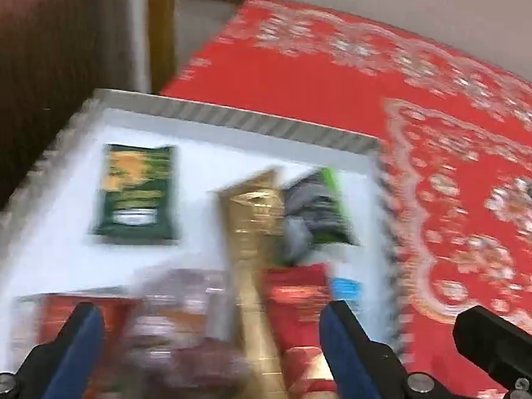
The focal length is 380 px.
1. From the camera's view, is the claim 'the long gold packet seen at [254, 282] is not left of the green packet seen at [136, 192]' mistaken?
no
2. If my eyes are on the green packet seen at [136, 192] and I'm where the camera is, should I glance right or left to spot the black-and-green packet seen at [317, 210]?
right
